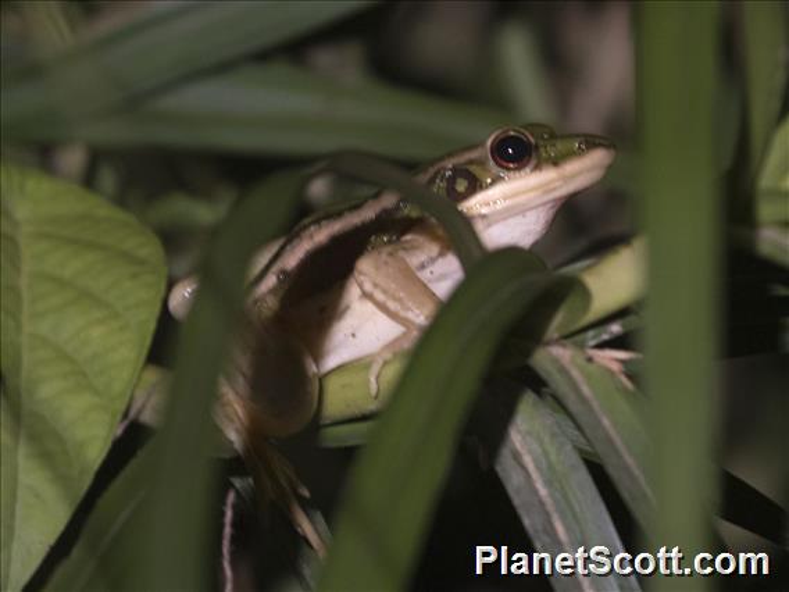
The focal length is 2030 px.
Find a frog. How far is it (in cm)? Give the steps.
Location: (381, 278)
Edge pixels: (222, 403), (602, 136)
Size in pixels = sqrt((602 - 222)^2 + (403 - 136)^2) = 464 px
Real size ≈ 5.0 cm
Distance from the camera = focal length * real size / size in pixels = 2030 * 5.0 / 464 = 21.9 cm
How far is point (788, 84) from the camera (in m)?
0.200
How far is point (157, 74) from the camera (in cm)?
21.8
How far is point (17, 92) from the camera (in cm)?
21.8
